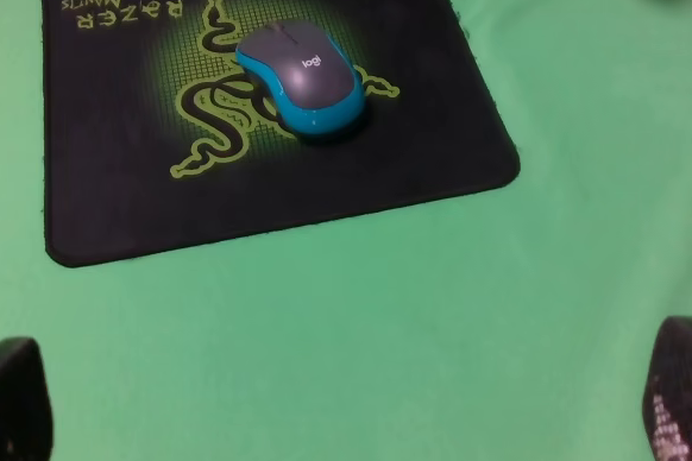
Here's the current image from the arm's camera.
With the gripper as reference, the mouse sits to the left.
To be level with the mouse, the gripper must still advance 31 centimetres.
